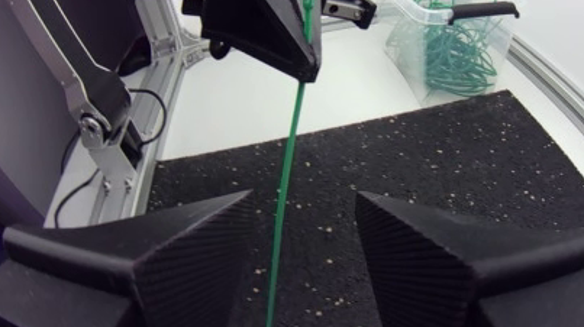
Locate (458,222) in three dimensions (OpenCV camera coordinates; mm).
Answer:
(40, 16, 73)

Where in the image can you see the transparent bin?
(448, 20)

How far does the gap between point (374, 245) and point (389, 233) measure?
0.051ft

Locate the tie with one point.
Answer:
(289, 164)

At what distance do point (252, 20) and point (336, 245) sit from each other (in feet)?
0.861

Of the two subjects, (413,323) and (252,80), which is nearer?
(413,323)

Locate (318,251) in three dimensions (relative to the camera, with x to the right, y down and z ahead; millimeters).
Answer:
(27, 96, 350)

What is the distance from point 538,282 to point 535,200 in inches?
14.66

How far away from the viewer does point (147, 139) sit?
0.494 metres

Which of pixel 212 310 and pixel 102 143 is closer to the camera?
pixel 212 310

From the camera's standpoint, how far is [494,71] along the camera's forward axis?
0.435 meters

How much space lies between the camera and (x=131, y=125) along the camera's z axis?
45.2 centimetres

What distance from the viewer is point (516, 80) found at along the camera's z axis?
0.490 m

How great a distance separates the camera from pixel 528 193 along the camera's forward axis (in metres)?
0.329

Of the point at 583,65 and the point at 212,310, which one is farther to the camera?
the point at 583,65

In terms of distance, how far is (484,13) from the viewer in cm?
33.2

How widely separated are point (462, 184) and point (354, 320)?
0.683 ft

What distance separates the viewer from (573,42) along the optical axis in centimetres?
37.9

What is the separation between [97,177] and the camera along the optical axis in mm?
504
